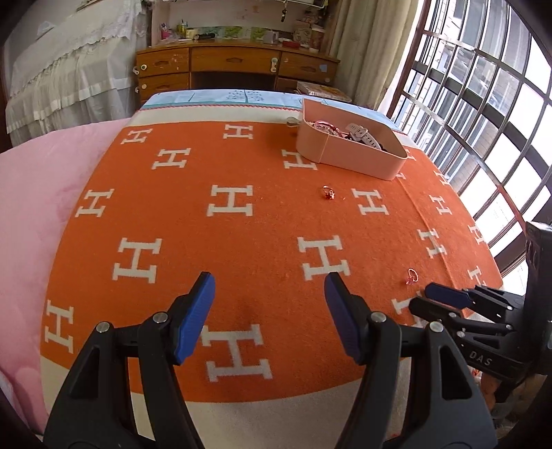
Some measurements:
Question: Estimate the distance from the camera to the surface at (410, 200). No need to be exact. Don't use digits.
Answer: two hundred seventy-one millimetres

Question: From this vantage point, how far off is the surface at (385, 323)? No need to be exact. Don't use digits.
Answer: sixty-eight millimetres

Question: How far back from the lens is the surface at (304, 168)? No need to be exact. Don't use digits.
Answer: two hundred seventy-four millimetres

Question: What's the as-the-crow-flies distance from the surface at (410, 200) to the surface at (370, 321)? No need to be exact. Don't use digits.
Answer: two hundred seventy-one millimetres

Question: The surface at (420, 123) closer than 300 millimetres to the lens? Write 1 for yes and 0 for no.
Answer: 0

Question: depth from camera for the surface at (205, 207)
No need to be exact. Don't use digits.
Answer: two hundred ten millimetres

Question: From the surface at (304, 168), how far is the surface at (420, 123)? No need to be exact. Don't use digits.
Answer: nine hundred fourteen millimetres

